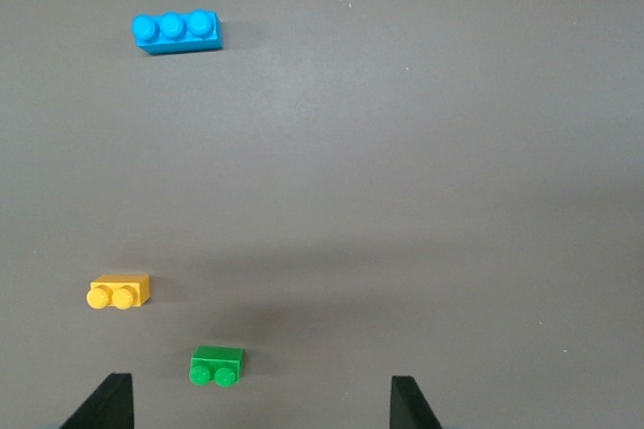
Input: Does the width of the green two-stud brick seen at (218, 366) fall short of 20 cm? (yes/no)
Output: Yes.
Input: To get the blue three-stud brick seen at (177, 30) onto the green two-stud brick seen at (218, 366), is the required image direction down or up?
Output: Down.
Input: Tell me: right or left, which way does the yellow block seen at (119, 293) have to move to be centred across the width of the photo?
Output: Right.
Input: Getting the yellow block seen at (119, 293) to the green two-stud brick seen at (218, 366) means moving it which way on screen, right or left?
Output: Right.
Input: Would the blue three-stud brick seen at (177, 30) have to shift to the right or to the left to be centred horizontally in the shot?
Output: Right.
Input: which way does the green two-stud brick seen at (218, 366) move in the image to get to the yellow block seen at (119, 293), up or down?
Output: Up.
